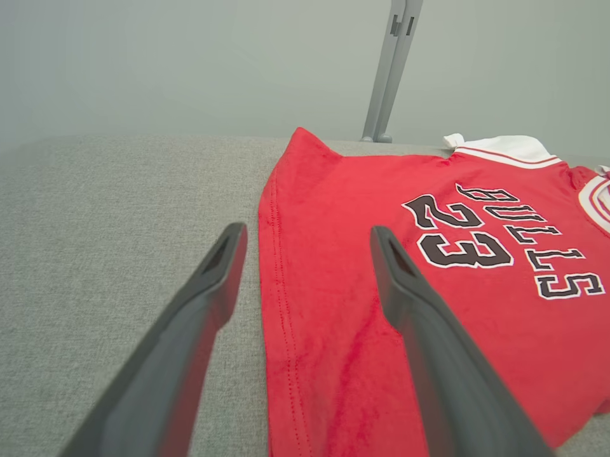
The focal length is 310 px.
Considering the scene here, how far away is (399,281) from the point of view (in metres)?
0.081

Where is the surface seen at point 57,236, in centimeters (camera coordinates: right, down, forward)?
(-19.3, 0.6, 23.1)

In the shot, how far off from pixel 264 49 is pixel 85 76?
333mm

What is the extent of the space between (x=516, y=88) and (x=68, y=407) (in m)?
0.968

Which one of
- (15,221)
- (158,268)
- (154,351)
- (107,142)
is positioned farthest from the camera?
(107,142)

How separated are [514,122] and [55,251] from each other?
97.7 cm

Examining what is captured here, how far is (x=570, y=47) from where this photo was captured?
69.3 cm

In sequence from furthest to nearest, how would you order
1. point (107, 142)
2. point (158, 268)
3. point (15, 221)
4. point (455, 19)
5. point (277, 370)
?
1. point (455, 19)
2. point (107, 142)
3. point (15, 221)
4. point (158, 268)
5. point (277, 370)

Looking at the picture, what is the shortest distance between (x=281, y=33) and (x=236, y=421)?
61.6cm

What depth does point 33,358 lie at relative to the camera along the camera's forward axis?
166mm

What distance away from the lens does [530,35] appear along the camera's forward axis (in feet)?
2.159

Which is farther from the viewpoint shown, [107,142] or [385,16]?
[385,16]

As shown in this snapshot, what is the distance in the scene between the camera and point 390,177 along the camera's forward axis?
0.343 meters

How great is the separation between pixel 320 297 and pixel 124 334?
124 millimetres

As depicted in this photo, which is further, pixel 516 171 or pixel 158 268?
pixel 516 171

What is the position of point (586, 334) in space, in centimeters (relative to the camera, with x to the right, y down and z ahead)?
(19.7, 7.5, 21.2)

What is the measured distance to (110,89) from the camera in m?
0.555

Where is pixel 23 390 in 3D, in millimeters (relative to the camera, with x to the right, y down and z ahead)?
(-149, 86, 154)

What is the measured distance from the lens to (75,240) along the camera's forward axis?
0.754ft

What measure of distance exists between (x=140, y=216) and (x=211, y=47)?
1.442 ft

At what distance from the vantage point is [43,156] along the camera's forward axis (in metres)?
0.320

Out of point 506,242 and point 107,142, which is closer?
point 506,242

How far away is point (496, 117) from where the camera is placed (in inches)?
30.56
